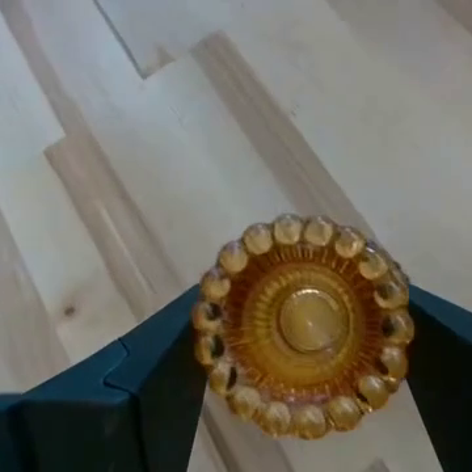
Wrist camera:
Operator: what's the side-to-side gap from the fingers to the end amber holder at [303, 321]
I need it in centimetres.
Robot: left: 0.3 cm
